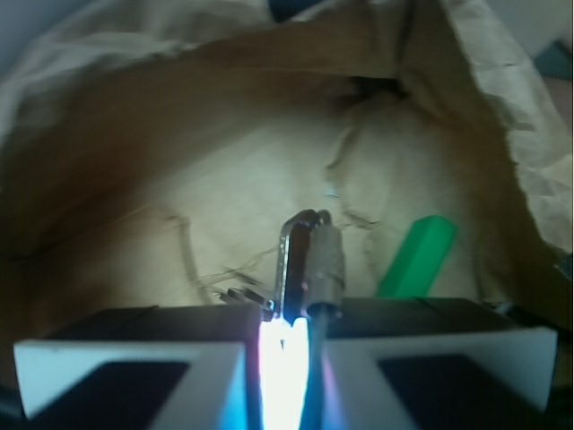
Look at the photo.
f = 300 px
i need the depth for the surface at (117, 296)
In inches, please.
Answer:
6.8in.
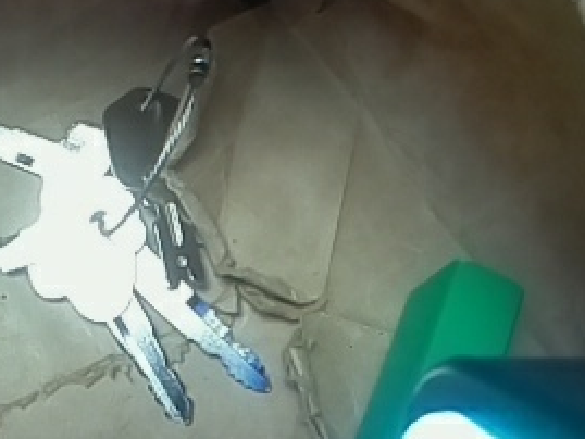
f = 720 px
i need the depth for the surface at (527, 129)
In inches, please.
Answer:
6.8in.
